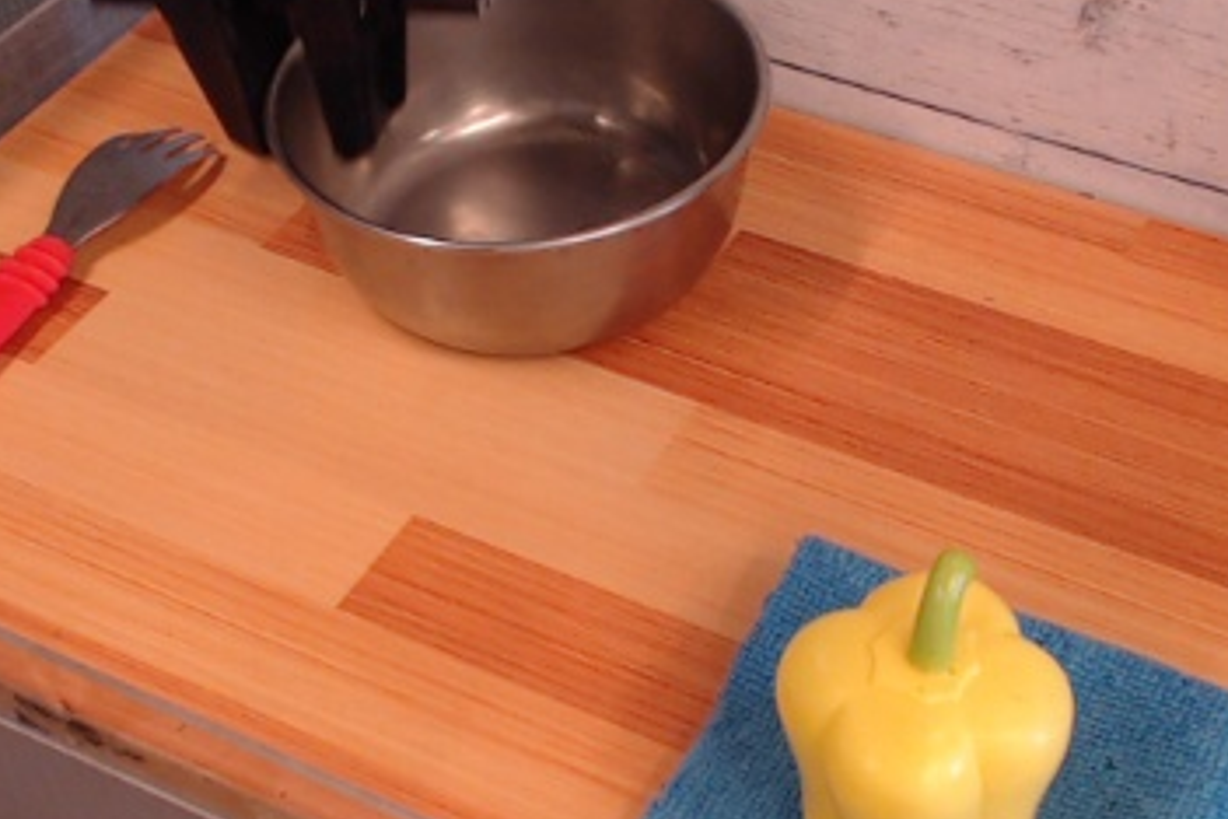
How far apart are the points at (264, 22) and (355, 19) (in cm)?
4.5
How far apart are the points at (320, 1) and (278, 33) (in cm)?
4.7
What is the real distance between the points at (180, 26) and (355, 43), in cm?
4.4
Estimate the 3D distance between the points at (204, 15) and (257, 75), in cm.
2.6
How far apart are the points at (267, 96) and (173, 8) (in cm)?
3.6
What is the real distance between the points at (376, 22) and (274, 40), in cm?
4.4
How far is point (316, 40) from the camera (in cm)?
48.8
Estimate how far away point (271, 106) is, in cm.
52.4
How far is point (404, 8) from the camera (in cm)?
48.7
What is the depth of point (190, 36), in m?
0.498
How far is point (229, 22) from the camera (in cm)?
50.1
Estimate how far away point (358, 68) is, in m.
0.490
